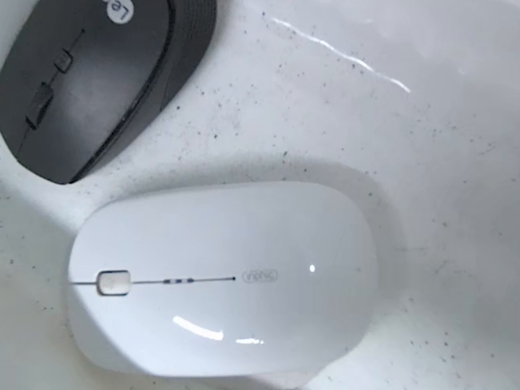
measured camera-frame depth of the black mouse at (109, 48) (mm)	193
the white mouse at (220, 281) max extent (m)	0.112
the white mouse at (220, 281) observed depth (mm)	174
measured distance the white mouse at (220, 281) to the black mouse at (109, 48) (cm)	8.7
